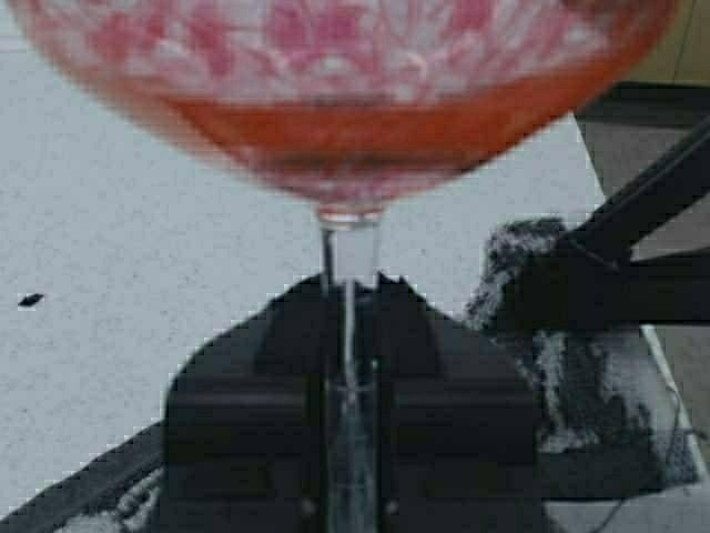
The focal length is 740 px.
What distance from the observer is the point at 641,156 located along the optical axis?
2.306 m

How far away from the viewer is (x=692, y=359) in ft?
4.935

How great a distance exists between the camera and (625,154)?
7.582 feet

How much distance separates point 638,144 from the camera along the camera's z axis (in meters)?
2.374

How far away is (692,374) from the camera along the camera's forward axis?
1464 millimetres

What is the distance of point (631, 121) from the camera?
252.6cm

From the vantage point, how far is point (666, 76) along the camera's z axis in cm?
298.1

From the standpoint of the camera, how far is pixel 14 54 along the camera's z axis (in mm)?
469
